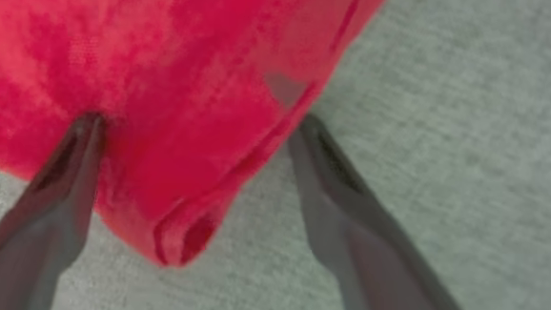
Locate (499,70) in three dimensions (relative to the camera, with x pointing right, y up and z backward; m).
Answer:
(0.040, 0.016, -0.092)

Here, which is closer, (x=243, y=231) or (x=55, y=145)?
(x=55, y=145)

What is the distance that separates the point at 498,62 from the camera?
0.09m

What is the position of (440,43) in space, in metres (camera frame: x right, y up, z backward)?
(0.029, 0.020, -0.089)

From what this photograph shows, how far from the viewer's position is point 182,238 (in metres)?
0.10

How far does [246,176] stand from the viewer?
9.6cm

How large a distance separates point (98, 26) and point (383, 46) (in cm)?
5.3

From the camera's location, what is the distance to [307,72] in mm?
88

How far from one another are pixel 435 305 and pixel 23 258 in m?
0.06

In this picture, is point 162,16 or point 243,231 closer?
point 162,16

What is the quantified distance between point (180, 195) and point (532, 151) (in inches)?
2.71

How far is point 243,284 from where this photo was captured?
0.376 feet

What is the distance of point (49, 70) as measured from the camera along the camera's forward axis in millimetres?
87

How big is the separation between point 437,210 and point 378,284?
3.5 centimetres

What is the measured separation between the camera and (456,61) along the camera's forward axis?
91 millimetres

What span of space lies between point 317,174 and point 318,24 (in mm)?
27

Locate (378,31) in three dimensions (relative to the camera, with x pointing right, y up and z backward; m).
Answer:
(0.018, 0.023, -0.087)

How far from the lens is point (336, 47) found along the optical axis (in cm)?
8.6

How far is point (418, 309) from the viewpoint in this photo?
0.235 feet

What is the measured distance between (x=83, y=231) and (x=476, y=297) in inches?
3.40

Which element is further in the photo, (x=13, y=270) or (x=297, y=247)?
(x=297, y=247)
